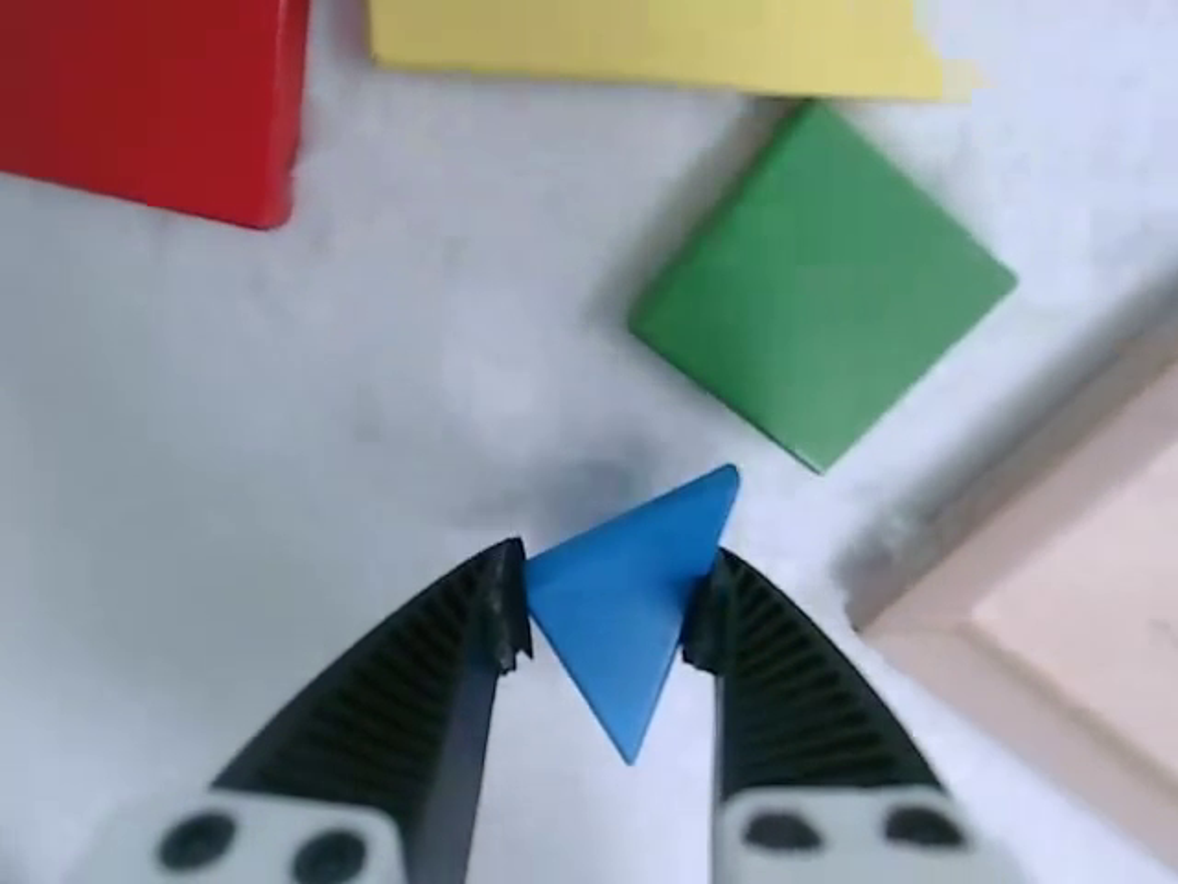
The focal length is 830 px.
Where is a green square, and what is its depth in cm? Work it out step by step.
Location: (821, 306)
Opposite edges: (720, 398), (915, 185)
Size in pixels = sqrt((915 - 720)^2 + (398 - 185)^2) = 289 px
True size ≈ 3.7 cm
Distance from the camera = focal length * true size / size in pixels = 830 * 3.7 / 289 = 10.6 cm
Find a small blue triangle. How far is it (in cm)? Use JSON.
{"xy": [626, 610], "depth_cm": 11.8}
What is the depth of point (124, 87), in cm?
9.6
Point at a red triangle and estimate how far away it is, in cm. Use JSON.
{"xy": [148, 93], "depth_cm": 9.7}
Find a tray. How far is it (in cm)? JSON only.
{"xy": [1033, 606], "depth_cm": 13.8}
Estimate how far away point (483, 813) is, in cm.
15.8
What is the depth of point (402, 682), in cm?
9.6
